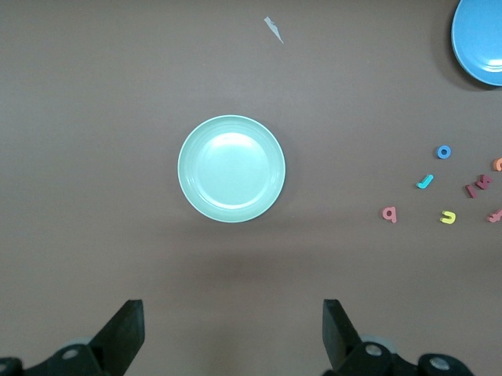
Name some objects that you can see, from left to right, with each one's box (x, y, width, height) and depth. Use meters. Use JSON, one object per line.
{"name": "mint green plate", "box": [178, 115, 108, 107], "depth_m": 0.579}
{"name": "pink letter", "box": [382, 207, 15, 16], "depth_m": 0.595}
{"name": "blue plate", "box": [452, 0, 50, 86], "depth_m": 0.538}

